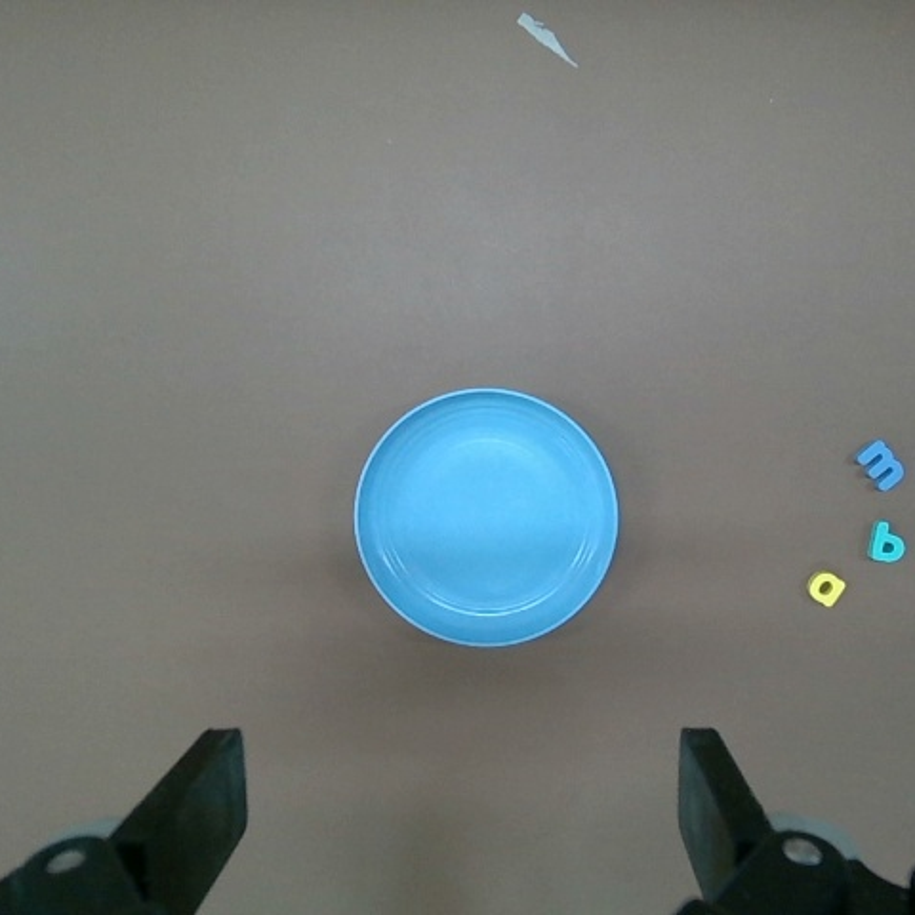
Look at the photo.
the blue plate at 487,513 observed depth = 0.57 m
